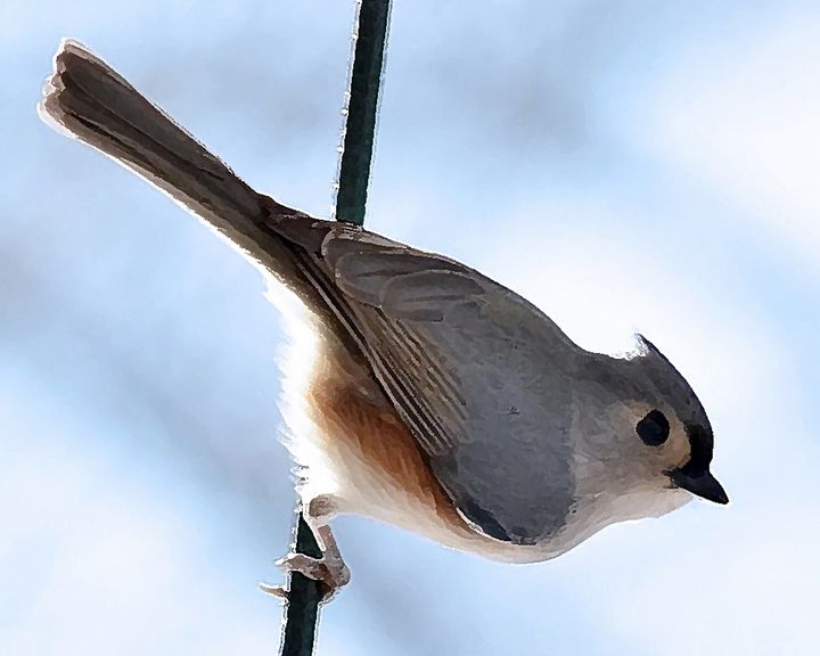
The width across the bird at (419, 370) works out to 6 centimetres.
